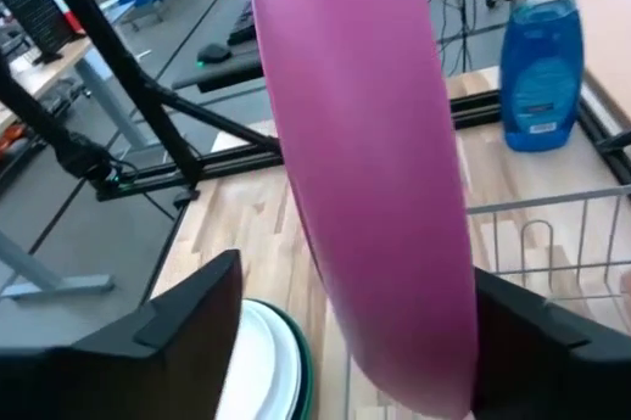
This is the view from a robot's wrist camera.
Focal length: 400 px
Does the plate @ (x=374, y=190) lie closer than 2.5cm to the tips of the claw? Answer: no
